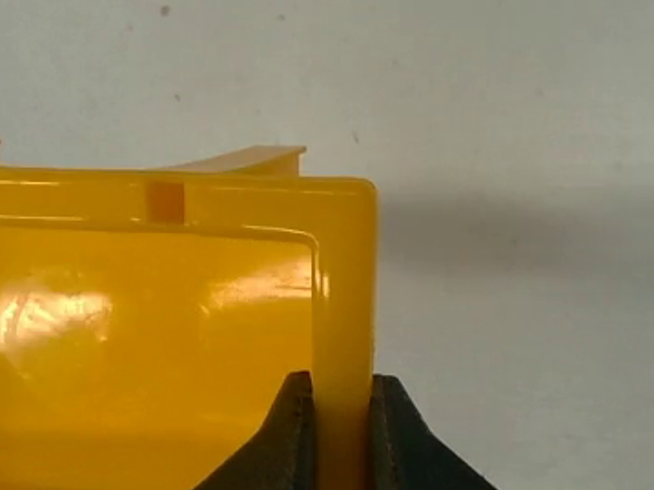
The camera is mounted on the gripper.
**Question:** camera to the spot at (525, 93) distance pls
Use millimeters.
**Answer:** I'd estimate 321 mm.

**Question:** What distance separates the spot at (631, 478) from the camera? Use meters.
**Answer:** Approximately 0.311 m.

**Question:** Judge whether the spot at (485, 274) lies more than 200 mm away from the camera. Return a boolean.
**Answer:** True

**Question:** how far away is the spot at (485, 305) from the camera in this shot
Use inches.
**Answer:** 13.2 in or so.

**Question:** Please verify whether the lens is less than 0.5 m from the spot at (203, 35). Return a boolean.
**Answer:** True

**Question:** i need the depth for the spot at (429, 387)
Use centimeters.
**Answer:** Roughly 34.9 cm.

